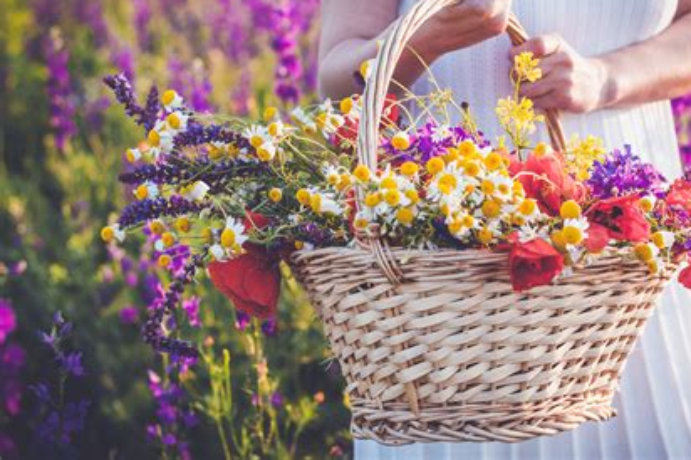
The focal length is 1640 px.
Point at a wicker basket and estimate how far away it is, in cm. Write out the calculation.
Location: (470, 321)
Opposite edges: (359, 197), (604, 418)
Apparent span = √((604 − 359)² + (418 − 197)²) = 330 px
Real span ≈ 32.5 cm
Depth = focal length × real span / apparent span = 1640 × 32.5 / 330 = 161.5 cm
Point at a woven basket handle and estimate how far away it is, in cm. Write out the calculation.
Location: (391, 62)
Opposite edges: (363, 96), (524, 31)
Apparent span = √((524 − 363)² + (96 − 31)²) = 174 px
Real span ≈ 17.3 cm
Depth = focal length × real span / apparent span = 1640 × 17.3 / 174 = 163.1 cm
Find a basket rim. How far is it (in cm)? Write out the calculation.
Location: (483, 256)
Opposite edges: (296, 252), (681, 266)
Apparent span = √((681 − 296)² + (266 − 252)²) = 385 px
Real span ≈ 37.6 cm
Depth = focal length × real span / apparent span = 1640 × 37.6 / 385 = 160.2 cm
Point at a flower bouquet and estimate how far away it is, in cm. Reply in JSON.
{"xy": [430, 247], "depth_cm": 159.3}
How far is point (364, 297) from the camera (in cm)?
159.9
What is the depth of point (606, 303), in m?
1.629
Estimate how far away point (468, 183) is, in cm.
155.6
